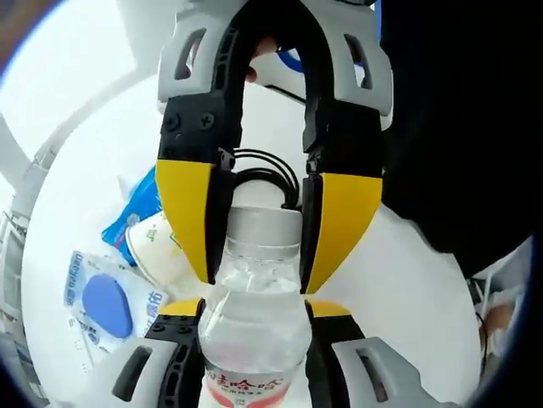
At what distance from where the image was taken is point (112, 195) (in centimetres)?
27.1

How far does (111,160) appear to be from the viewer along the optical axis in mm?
340

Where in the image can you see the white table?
(416, 280)

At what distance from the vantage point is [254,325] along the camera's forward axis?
0.218 ft

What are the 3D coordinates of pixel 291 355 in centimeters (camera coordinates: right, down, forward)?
(1.3, 6.3, 6.3)

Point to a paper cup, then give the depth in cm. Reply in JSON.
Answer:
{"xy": [157, 251], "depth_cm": 13.4}

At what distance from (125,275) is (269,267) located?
221 millimetres

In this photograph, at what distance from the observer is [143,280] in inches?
6.93

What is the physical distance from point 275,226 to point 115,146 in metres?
0.57

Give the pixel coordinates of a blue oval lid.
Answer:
[102, 302]

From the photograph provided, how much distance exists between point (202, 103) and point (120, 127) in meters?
0.70

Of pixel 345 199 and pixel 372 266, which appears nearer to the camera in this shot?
pixel 345 199

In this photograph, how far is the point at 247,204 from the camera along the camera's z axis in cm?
22.8

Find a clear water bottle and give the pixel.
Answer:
(254, 336)

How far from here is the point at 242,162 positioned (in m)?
0.27

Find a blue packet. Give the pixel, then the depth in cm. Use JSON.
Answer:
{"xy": [136, 208], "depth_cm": 18.3}

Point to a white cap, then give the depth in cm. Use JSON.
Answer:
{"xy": [265, 223], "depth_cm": 7.0}

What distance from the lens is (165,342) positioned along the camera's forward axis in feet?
0.18

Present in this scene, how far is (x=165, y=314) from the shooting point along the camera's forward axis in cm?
7.6

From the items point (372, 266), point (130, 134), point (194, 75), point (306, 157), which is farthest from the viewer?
point (130, 134)

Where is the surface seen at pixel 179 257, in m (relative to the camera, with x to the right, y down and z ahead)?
(-0.072, 0.036, 0.142)

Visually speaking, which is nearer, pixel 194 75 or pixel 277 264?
pixel 194 75
